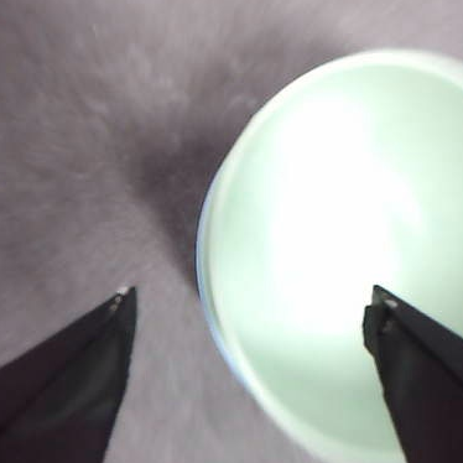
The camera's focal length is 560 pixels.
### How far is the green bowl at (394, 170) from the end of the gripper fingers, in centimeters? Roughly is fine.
roughly 15 cm

